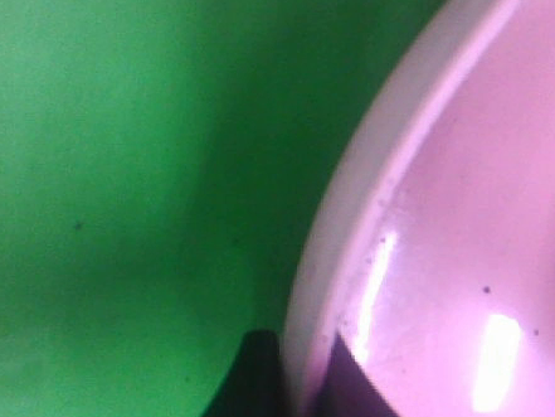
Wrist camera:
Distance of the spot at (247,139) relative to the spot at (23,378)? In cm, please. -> 6.4 cm
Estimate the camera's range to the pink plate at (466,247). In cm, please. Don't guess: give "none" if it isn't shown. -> 13.2 cm
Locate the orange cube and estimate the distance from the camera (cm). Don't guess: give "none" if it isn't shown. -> none
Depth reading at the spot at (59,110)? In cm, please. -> 10.9 cm
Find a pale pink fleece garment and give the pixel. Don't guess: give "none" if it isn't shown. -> none
